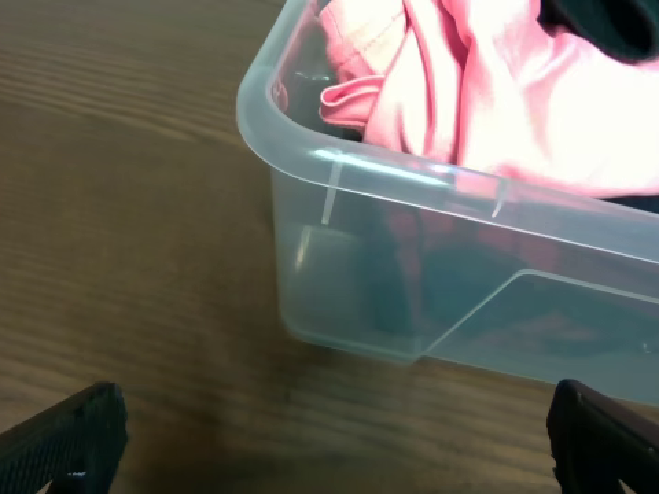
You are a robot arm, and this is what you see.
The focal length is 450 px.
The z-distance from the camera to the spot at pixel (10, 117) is 287 millimetres.
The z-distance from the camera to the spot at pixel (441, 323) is 189 millimetres.
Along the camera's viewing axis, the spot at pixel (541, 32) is 171 millimetres out.
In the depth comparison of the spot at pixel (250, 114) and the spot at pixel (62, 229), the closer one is the spot at pixel (250, 114).
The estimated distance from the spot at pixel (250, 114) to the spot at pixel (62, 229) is 177 millimetres.
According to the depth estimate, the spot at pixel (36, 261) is 228 millimetres from the camera.
